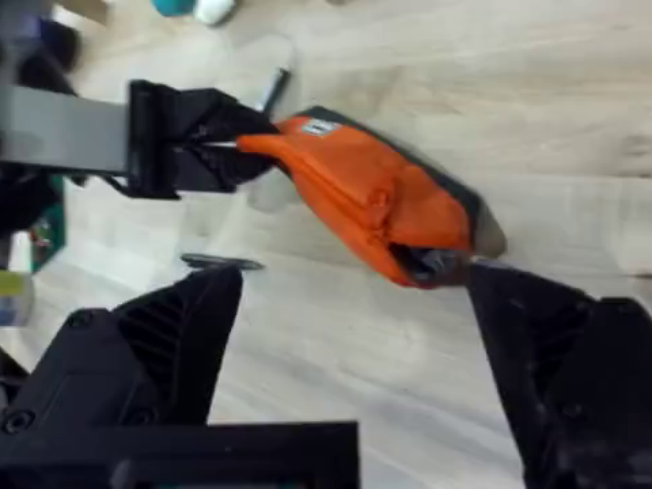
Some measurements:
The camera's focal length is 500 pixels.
depth to the point at (572,192) (cm)	31.5
the point at (279,353) camera distance (cm)	49.1
the point at (260,410) camera range (cm)	50.1
the point at (292,143) vs the point at (220,182) closest	point at (292,143)
the point at (606,137) camera range (cm)	30.3
the point at (91,257) distance from viewpoint (cm)	81.8
